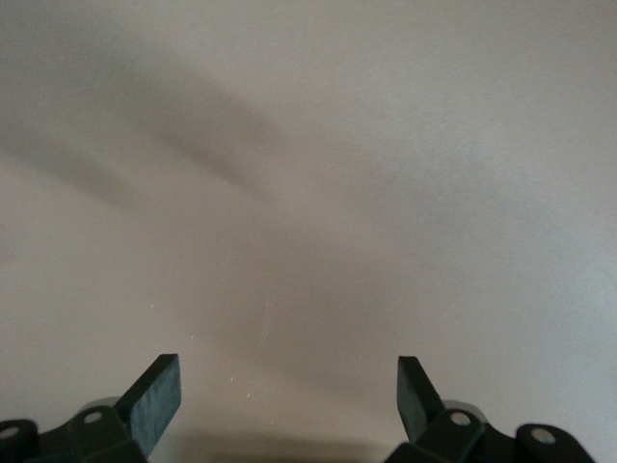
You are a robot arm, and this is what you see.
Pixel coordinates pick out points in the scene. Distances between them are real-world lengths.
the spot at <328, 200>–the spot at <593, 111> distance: 19 cm
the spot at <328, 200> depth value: 26 cm
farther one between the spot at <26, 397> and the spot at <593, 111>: The spot at <26, 397>
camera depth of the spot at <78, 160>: 23 cm
